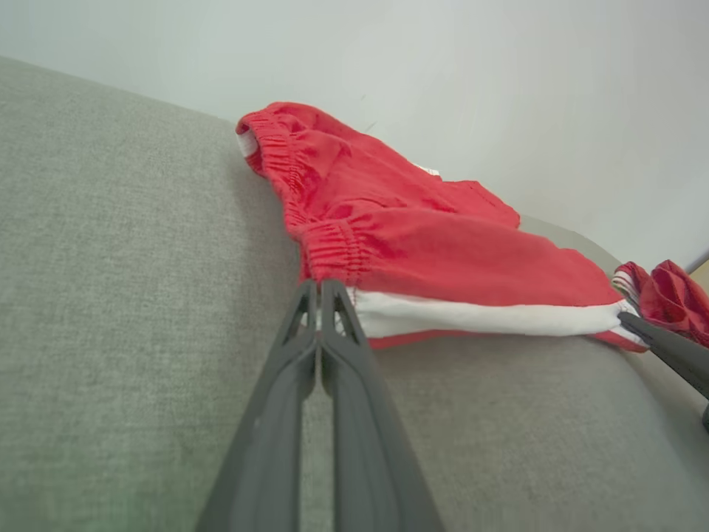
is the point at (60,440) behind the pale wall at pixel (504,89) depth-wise no
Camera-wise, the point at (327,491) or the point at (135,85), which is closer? point at (327,491)
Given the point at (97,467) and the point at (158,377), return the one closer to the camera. point at (97,467)
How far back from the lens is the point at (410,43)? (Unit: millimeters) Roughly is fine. 477
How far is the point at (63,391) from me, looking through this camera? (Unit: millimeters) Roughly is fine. 92
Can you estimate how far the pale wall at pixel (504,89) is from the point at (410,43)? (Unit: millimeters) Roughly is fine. 185
